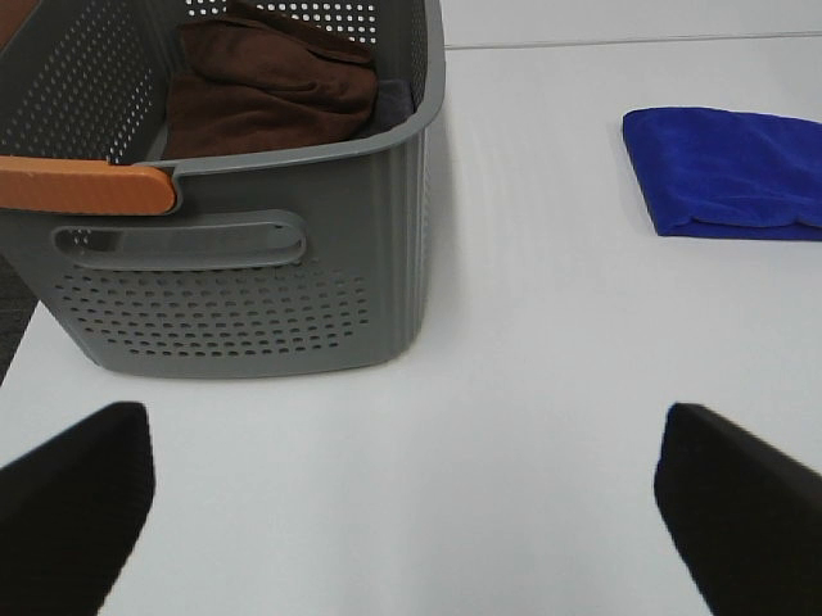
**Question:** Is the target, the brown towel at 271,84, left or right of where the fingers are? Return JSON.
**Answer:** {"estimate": "left"}

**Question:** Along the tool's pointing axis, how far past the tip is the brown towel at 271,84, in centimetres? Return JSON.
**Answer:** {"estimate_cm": 41.9}

